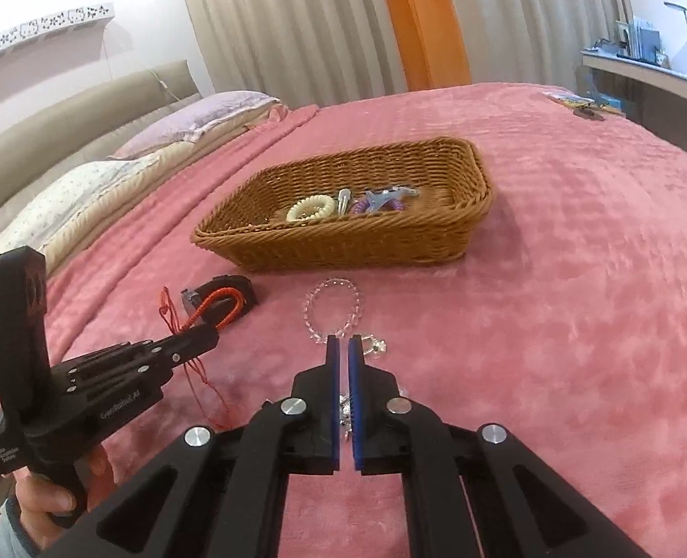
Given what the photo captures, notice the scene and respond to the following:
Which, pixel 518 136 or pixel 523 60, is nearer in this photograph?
pixel 518 136

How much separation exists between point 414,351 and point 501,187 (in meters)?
0.247

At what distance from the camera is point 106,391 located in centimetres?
10.7

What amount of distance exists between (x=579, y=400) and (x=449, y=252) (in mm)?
150

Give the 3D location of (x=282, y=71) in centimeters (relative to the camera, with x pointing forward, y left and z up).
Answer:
(174.0, 42.8, 143.5)

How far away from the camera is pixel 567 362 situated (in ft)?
0.471

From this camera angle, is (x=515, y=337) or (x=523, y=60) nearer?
(x=515, y=337)

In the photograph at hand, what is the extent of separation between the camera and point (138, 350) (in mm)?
173

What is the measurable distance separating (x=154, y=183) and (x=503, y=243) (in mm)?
840

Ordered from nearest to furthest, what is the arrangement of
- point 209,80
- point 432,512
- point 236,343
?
point 432,512 → point 236,343 → point 209,80

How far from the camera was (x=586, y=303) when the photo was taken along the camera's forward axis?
16.8 cm

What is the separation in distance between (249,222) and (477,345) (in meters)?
0.294

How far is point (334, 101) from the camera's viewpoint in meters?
1.820

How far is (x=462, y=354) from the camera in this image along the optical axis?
0.177 m

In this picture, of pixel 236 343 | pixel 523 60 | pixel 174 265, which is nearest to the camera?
pixel 236 343

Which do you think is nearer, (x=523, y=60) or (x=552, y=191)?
(x=552, y=191)

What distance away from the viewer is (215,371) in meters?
0.219

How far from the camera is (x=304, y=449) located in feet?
0.223

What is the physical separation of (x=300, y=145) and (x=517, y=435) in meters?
0.786

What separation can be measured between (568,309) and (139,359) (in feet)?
0.912

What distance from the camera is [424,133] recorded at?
552 millimetres

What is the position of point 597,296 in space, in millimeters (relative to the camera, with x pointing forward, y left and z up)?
(168, -187, -14)

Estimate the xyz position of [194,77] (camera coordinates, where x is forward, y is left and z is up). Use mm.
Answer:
(1657, 1079, 1442)
